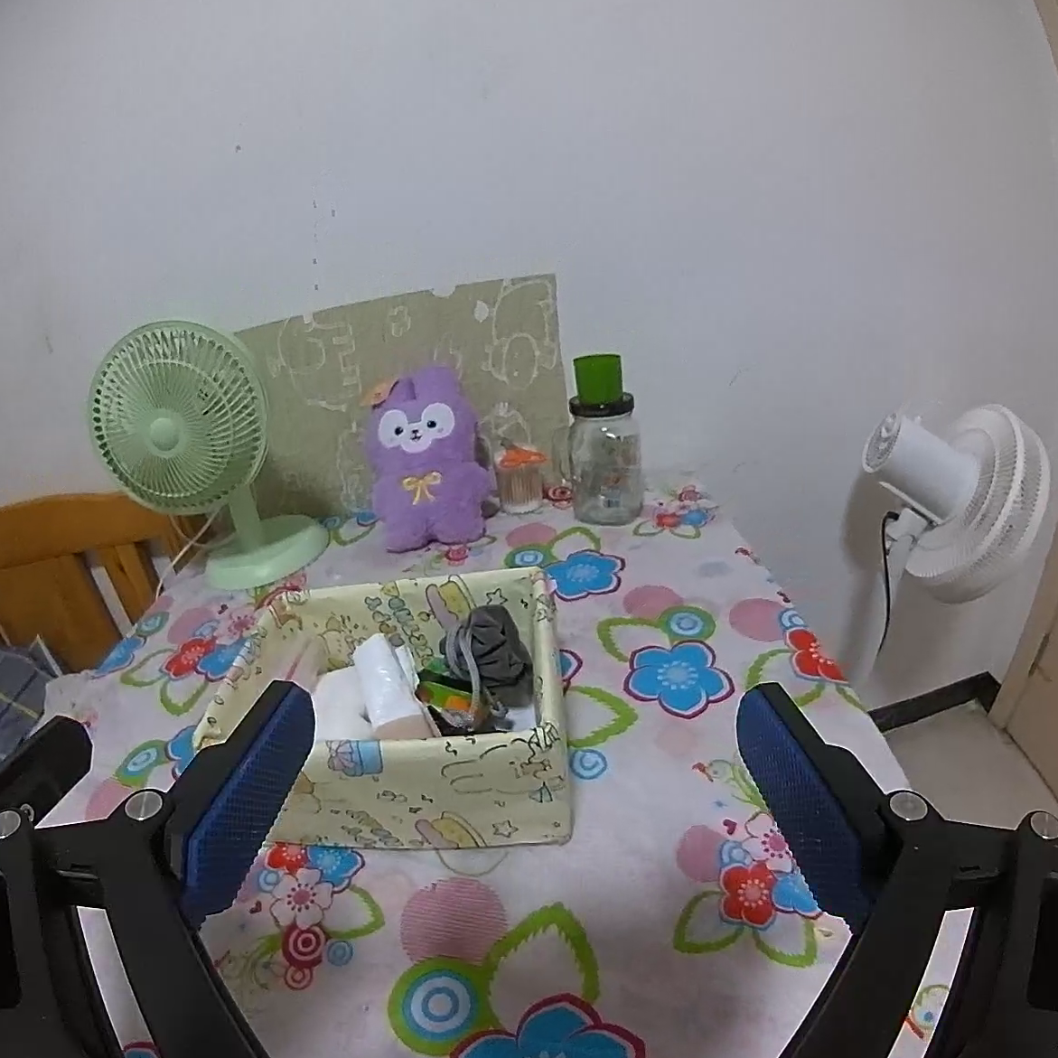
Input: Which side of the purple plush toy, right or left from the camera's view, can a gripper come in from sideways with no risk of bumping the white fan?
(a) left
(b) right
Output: (a) left
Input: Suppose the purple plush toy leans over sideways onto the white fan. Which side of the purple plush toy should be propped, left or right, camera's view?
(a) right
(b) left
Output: (a) right
